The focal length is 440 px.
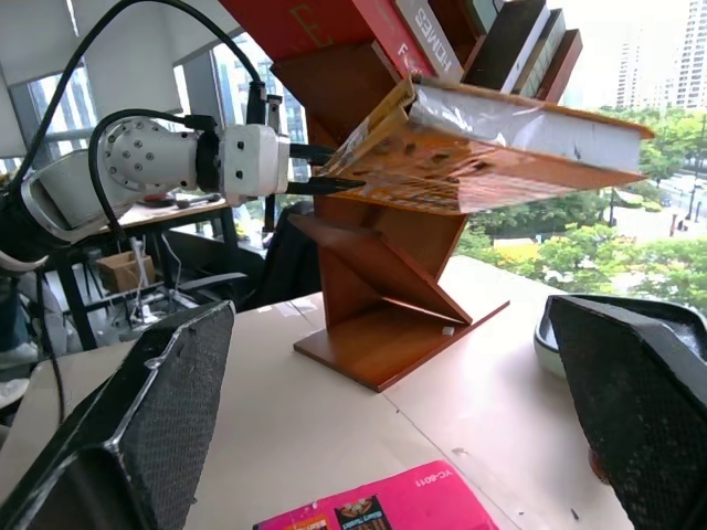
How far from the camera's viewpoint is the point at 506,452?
36.3 cm

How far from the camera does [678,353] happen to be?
2.63 inches

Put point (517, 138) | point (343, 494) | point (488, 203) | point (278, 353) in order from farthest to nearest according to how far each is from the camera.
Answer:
point (278, 353) → point (488, 203) → point (343, 494) → point (517, 138)

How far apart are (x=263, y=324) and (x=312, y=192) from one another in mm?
349

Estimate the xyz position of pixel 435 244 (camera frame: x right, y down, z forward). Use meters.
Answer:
(0.111, -0.025, 0.546)

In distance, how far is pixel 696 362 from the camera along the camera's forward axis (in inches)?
2.57

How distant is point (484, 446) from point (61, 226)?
15.82 inches

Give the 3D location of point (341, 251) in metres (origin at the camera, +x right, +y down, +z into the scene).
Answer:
(-0.007, -0.017, 0.544)

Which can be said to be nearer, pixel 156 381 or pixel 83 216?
pixel 156 381

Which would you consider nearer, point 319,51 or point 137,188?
point 137,188

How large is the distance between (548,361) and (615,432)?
0.417m

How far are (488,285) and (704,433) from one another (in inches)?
26.62

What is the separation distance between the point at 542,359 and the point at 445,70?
32.3 centimetres

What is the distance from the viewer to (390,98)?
0.212 m

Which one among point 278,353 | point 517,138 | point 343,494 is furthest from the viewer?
point 278,353

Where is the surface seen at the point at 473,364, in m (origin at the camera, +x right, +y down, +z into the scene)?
(0.143, 0.114, 0.494)

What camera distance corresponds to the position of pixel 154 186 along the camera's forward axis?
0.339 meters

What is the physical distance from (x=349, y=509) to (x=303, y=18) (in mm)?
406

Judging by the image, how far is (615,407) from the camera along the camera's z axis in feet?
0.247

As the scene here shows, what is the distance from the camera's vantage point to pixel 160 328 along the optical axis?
0.077 m

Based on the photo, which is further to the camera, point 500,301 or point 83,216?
point 500,301

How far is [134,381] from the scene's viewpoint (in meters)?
0.064

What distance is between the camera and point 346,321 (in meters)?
0.621
